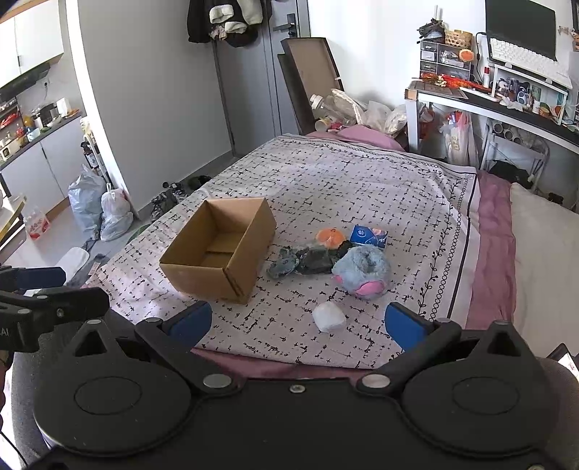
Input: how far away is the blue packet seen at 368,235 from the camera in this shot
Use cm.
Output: 51.5 cm
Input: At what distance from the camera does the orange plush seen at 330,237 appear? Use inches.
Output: 20.3 in
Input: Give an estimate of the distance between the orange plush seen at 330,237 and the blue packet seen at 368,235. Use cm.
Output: 7.6 cm
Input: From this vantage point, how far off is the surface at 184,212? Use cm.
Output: 70.3 cm
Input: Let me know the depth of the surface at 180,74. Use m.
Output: 1.377 m
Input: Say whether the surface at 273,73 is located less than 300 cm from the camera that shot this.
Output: yep
